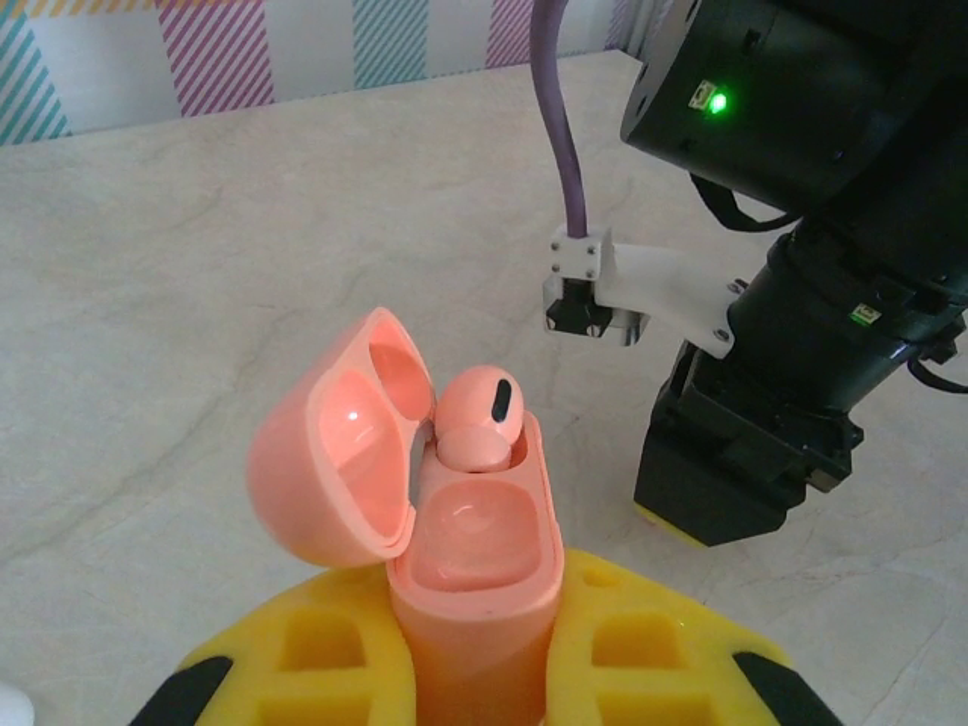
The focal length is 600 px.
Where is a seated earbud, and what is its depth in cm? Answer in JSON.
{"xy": [478, 419], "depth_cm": 9.3}
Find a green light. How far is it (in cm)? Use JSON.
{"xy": [717, 105], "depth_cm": 15.7}
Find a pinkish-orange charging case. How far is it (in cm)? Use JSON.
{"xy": [475, 560], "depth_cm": 7.2}
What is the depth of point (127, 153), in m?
0.461
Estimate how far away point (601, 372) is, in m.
0.369
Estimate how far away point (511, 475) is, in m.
0.087
